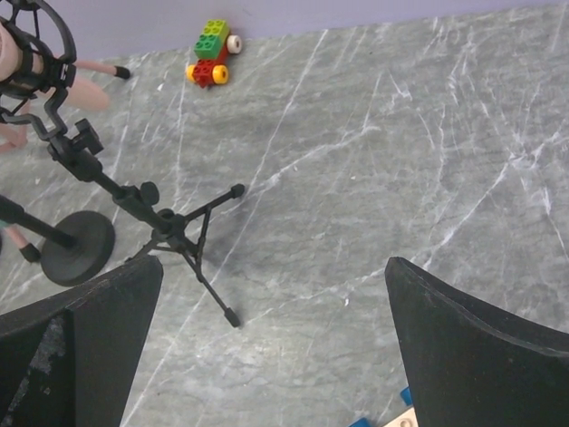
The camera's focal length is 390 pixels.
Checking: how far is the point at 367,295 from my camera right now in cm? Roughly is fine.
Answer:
42 centimetres
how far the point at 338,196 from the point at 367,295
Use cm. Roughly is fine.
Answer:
13 centimetres
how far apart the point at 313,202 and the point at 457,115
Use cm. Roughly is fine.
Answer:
21 centimetres
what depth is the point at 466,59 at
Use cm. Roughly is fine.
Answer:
52 centimetres
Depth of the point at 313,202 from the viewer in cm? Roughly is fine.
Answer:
48 centimetres
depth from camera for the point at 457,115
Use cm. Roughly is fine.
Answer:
48 centimetres
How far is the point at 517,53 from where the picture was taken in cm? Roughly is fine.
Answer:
50 centimetres
